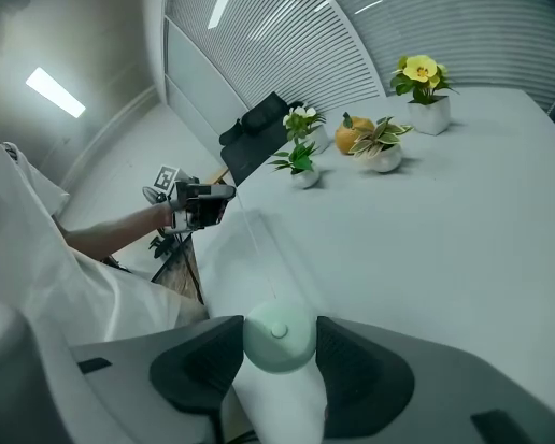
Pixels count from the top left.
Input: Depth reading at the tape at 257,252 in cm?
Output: 30.1 cm.
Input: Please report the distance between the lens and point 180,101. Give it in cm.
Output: 211.0 cm.
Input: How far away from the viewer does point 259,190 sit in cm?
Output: 53.3 cm.
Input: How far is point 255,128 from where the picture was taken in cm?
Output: 107.7 cm.
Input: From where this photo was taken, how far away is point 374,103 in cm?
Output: 55.1 cm.
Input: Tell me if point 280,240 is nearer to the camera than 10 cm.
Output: No.
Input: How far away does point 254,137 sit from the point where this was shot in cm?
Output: 113.7 cm.
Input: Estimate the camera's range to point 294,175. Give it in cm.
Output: 34.3 cm.
